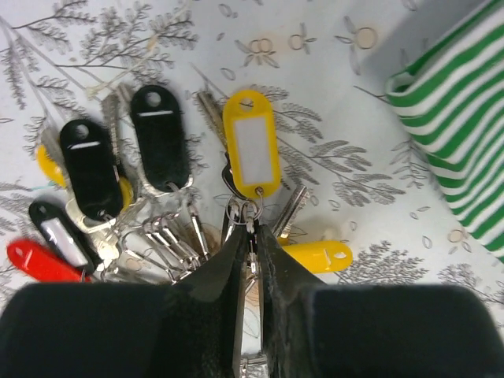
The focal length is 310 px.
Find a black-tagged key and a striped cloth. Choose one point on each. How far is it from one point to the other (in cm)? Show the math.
Black-tagged key: at (156, 118), depth ~ 13.5 cm
Striped cloth: at (446, 98), depth ~ 9.6 cm
Difference in the image plane ~ 10.4 cm
Depth difference = 13.5 - 9.6 = 3.9 cm
Straight-line distance = sqrt(difference in the image plane**2 + depth difference**2) = sqrt(10.4**2 + 3.9**2) = 11.1 cm
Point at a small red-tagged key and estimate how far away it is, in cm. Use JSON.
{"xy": [27, 255], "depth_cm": 16.7}
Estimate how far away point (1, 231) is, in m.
0.166
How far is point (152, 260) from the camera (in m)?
0.169
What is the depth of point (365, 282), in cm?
16.9
